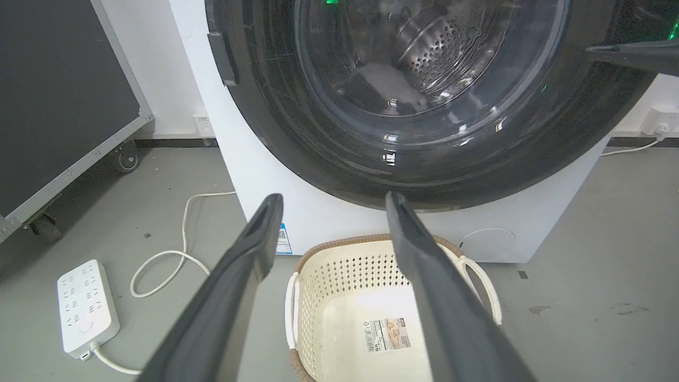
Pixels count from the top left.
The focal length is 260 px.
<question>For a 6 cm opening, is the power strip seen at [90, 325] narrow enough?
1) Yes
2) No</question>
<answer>2)</answer>
